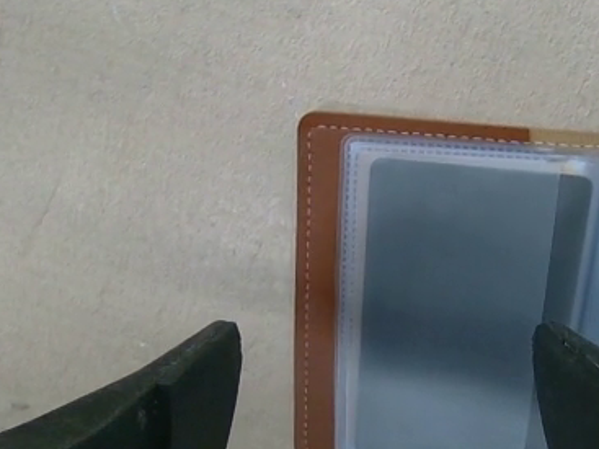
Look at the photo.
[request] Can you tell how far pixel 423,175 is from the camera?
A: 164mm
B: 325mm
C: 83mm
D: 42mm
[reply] A: 164mm
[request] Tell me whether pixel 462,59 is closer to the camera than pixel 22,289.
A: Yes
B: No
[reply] A: Yes
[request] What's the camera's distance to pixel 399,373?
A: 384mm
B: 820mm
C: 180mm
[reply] C: 180mm
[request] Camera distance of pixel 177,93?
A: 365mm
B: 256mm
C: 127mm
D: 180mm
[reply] D: 180mm
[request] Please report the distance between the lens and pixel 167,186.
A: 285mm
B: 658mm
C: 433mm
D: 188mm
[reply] D: 188mm
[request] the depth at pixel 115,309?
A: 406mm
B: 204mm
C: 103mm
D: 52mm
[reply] B: 204mm
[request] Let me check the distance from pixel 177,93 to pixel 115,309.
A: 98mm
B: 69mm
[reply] B: 69mm
